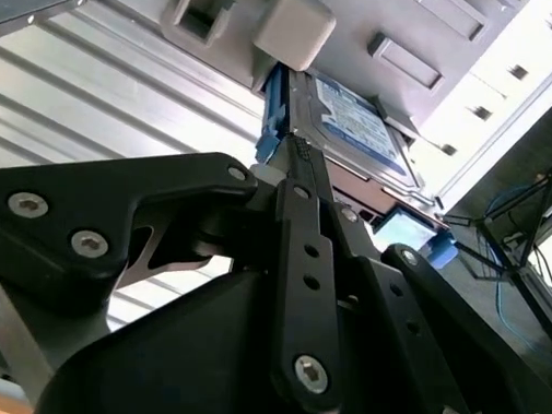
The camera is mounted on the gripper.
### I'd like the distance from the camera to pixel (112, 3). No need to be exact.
about 31 centimeters

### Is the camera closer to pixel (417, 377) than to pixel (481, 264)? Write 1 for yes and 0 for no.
1

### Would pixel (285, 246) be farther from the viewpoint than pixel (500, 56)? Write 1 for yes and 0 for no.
0

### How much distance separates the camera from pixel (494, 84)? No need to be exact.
about 34 centimeters

